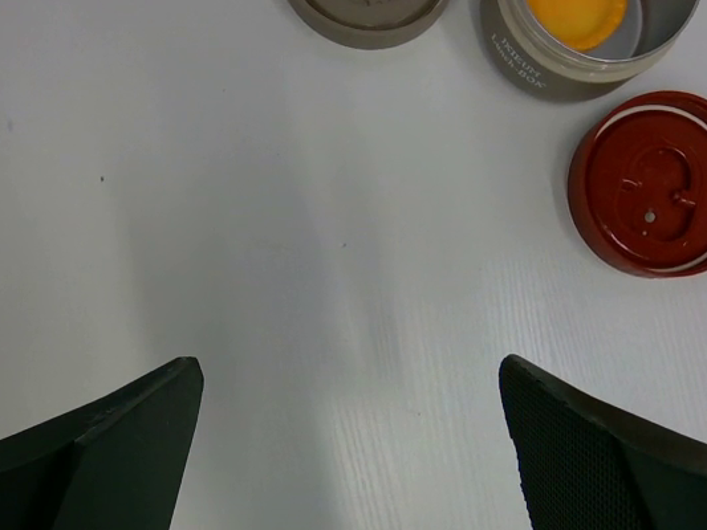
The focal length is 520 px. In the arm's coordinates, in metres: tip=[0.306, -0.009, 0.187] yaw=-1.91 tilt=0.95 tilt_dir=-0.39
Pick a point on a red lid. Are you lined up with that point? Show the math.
Red lid: pixel (662, 183)
Going straight down, the gripper lands at: (332, 356)
Gap right in the image ≈ 0.212 m
Gap up in the image ≈ 0.109 m
Image right, in the arm's axes = (cos(yaw), sin(yaw)) = (cos(-1.91), sin(-1.91)) = (-0.333, -0.943)
Image up, in the arm's axes = (-sin(yaw), cos(yaw)) = (0.943, -0.333)
Move = gap right · image right + gap up · image up = 0.212 · (-0.333, -0.943) + 0.109 · (0.943, -0.333) = (0.032, -0.236) m
Target = tip + move = (0.306, -0.009) + (0.032, -0.236) = (0.338, -0.245) m
Distance to move = √(0.032² + (-0.236)²) = 0.238 m
Lined up (within 0.02 m)? 0.238 ≥ 0.02, so no
